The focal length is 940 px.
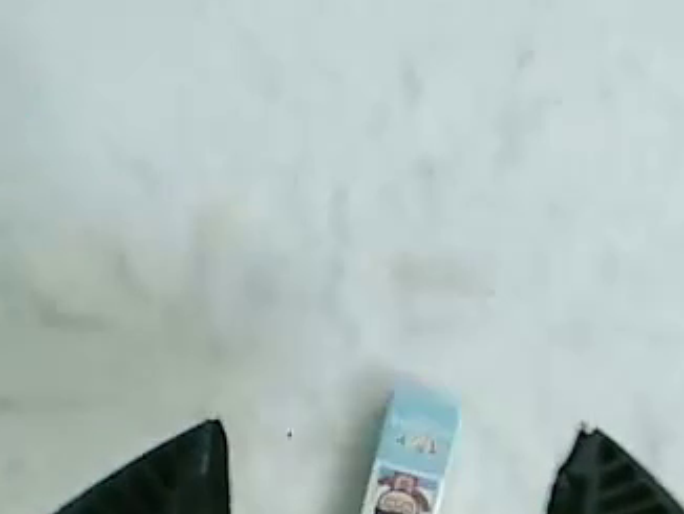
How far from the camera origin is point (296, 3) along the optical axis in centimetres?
24.6

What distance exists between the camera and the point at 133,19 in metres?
0.250

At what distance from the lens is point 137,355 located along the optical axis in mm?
228

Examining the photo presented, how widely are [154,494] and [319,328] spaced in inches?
4.26

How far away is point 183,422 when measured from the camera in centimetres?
22.3

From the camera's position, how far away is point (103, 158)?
24.1 centimetres

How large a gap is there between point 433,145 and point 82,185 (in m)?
0.089

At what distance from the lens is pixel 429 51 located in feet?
0.785

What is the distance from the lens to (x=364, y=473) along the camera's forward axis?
21.6 cm

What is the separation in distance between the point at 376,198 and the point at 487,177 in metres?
0.027

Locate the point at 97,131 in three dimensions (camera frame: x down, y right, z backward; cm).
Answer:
(-3.3, -6.3, -24.3)

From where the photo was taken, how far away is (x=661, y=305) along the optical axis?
21.9cm

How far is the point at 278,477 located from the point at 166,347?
1.65 inches

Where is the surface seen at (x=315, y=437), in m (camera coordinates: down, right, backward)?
(0.042, -0.006, -0.219)

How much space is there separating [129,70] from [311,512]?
122 millimetres

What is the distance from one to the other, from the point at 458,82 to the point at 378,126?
0.022 m

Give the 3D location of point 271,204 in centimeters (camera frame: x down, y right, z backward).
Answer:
(-1.3, -1.7, -23.4)

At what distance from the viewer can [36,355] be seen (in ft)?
0.758
